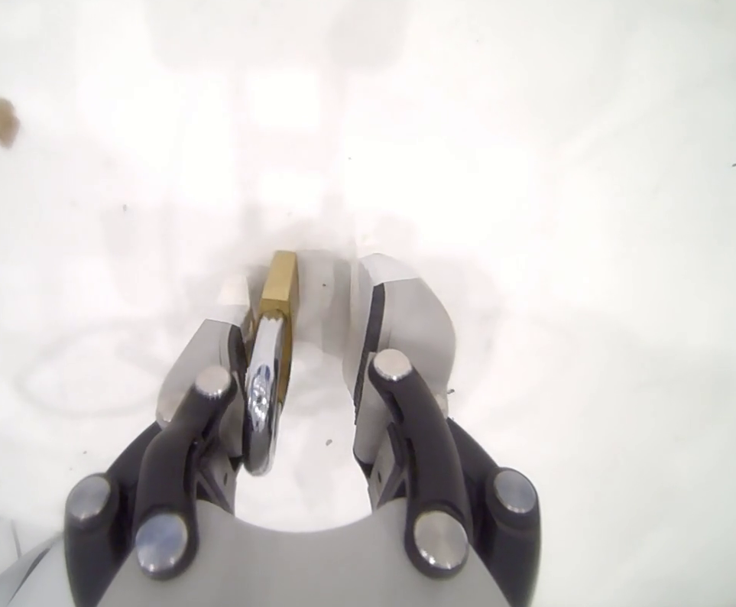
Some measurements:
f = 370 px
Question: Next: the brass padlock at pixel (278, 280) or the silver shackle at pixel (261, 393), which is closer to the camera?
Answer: the silver shackle

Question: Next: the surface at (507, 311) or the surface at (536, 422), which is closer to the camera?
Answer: the surface at (507, 311)

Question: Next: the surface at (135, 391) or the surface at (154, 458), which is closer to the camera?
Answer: the surface at (154, 458)

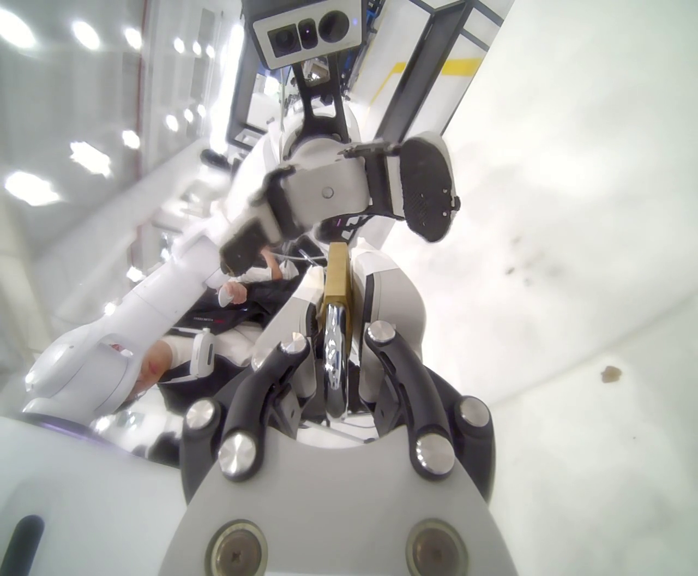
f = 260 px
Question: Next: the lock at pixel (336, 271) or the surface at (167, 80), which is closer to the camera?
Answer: the lock at pixel (336, 271)

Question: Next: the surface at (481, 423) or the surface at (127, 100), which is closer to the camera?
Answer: the surface at (481, 423)

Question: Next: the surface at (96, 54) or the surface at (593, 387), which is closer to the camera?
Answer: the surface at (593, 387)

